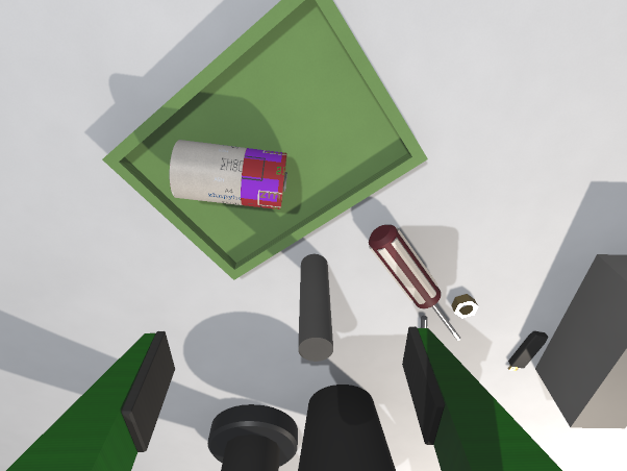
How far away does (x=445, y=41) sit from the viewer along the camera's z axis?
20.0 cm

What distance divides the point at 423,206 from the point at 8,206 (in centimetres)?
27.6

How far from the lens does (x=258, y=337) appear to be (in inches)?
12.63

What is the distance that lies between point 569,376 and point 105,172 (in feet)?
1.222

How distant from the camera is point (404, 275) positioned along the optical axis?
258 mm

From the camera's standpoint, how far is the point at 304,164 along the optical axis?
234 mm

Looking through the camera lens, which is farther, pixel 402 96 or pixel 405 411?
pixel 405 411

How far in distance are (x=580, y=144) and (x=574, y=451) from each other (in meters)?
0.377

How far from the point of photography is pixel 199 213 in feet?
0.826

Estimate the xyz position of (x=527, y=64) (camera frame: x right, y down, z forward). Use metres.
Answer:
(0.117, -0.093, 0.207)

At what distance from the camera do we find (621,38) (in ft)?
0.656

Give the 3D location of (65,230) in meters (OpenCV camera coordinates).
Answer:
(-0.172, -0.003, 0.262)

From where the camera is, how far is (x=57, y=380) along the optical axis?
0.350 m

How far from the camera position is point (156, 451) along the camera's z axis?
418 millimetres

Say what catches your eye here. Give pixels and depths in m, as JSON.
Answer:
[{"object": "battery", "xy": [227, 174], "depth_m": 0.203}, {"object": "tray", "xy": [278, 106], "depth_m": 0.215}, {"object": "cup", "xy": [344, 440], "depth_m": 0.304}, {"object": "nut", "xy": [465, 310], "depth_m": 0.301}, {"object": "cylinder", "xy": [315, 310], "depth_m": 0.226}, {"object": "screwdriver", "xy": [407, 270], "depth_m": 0.256}]

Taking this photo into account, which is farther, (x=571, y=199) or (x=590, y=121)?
(x=571, y=199)

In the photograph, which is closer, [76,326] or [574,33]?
[574,33]

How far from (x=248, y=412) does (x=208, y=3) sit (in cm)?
33.6
